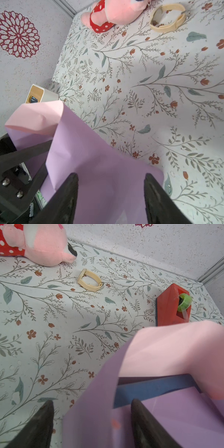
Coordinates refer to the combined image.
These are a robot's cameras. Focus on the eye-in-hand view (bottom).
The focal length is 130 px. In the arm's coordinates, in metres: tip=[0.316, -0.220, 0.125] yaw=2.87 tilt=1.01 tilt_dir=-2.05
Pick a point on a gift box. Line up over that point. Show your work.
Gift box: at (153, 385)
Spot straight below the gripper: (67, 408)
Error right in the image: about 0.059 m
Error up in the image: about 0.016 m
Image right, in the arm's axes = (cos(yaw), sin(yaw)) = (cos(2.87), sin(2.87)) = (-0.963, 0.268)
Image up, in the arm's axes = (-sin(yaw), cos(yaw)) = (-0.268, -0.963)
Move = error right * image right + error up * image up = 0.059 * (-0.963, 0.268) + 0.016 * (-0.268, -0.963) = (-0.061, 0.000) m
New position = tip + move = (0.316, -0.220) + (-0.061, 0.000) = (0.255, -0.220) m
Length of the move = sqrt((-0.061)^2 + 0.000^2) = 0.061 m
Already lined up (within 0.02 m)? 0.061 >= 0.02, so no
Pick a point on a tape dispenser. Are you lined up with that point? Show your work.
Tape dispenser: at (171, 307)
Spot straight below the gripper: (67, 408)
Error right in the image: about 0.240 m
Error up in the image: about 0.212 m
Image right, in the arm's axes = (cos(yaw), sin(yaw)) = (cos(2.87), sin(2.87)) = (-0.963, 0.268)
Image up, in the arm's axes = (-sin(yaw), cos(yaw)) = (-0.268, -0.963)
Move = error right * image right + error up * image up = 0.240 * (-0.963, 0.268) + 0.212 * (-0.268, -0.963) = (-0.288, -0.140) m
New position = tip + move = (0.316, -0.220) + (-0.288, -0.140) = (0.028, -0.360) m
Length of the move = sqrt((-0.288)^2 + (-0.140)^2) = 0.320 m
Lined up (within 0.02 m)? 0.320 >= 0.02, so no
